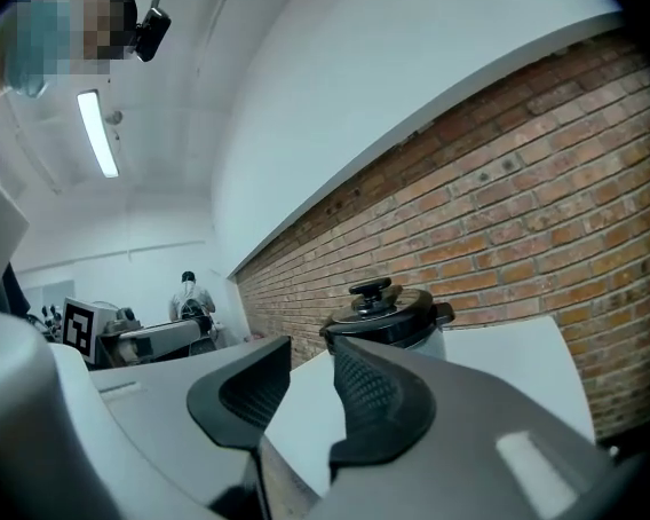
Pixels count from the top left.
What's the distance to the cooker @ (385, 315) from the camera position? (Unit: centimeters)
29.5

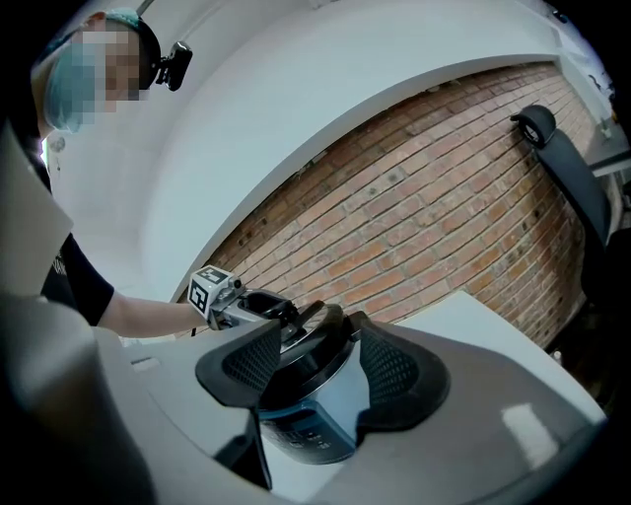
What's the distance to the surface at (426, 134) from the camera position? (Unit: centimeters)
38.7

